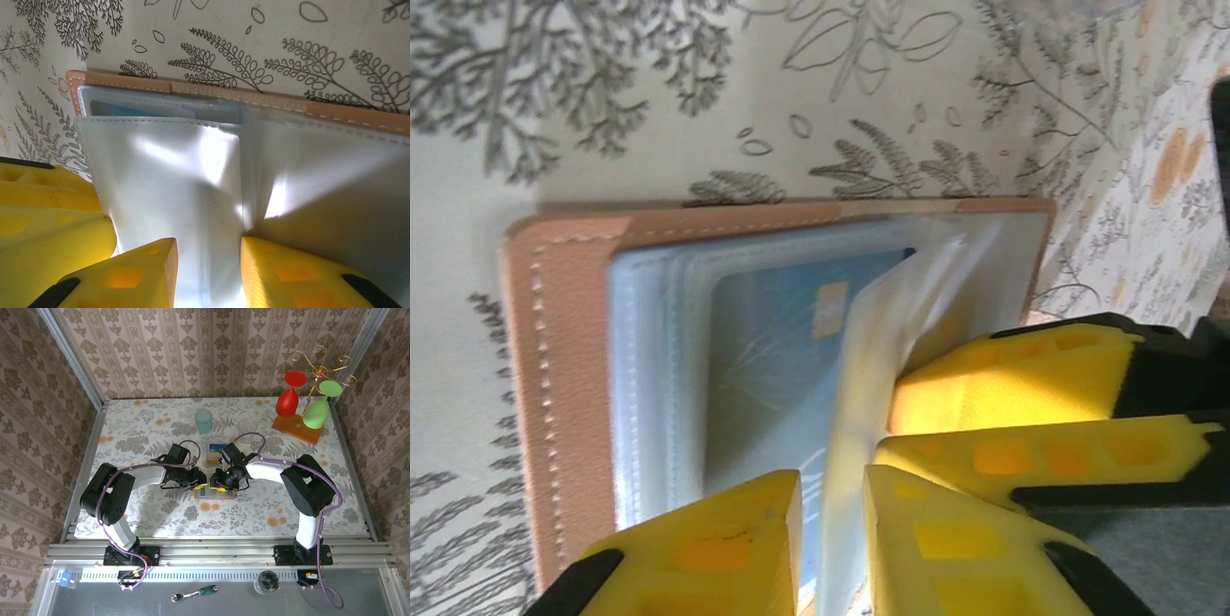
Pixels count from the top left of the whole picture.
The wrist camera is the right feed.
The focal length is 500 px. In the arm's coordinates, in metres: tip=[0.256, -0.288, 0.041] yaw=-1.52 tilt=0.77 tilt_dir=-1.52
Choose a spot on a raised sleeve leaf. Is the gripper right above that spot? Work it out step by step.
Raised sleeve leaf: at (923, 309)
Spot straight below the gripper: (761, 435)
Gap right in the picture ≈ 0.055 m
Gap up in the picture ≈ 0.011 m
Picture right, in the arm's axes = (cos(yaw), sin(yaw)) = (cos(-1.52), sin(-1.52)) = (0.051, -0.999)
Picture up, in the arm's axes = (-sin(yaw), cos(yaw)) = (0.999, 0.051)
Move = gap right × picture right + gap up × picture up = 0.055 × (0.051, -0.999) + 0.011 × (0.999, 0.051) = (0.014, -0.054) m
Target = tip + move = (0.256, -0.288) + (0.014, -0.054) = (0.270, -0.342) m
Length of the move = √(0.014² + (-0.054)²) = 0.056 m
Lined up (within 0.02 m)? 0.056 ≥ 0.02, so no
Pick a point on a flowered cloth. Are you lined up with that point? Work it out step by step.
Flowered cloth: at (665, 116)
Spot straight below the gripper: (761, 435)
Gap right in the picture ≈ -0.011 m
Gap up in the picture ≈ 0.066 m
Picture right, in the arm's axes = (cos(yaw), sin(yaw)) = (cos(-1.52), sin(-1.52)) = (0.051, -0.999)
Picture up, in the arm's axes = (-sin(yaw), cos(yaw)) = (0.999, 0.051)
Move = gap right × picture right + gap up × picture up = -0.011 × (0.051, -0.999) + 0.066 × (0.999, 0.051) = (0.065, 0.014) m
Target = tip + move = (0.256, -0.288) + (0.065, 0.014) = (0.321, -0.274) m
Length of the move = √(0.065² + 0.014²) = 0.066 m
Lined up (within 0.02 m)? 0.066 ≥ 0.02, so no
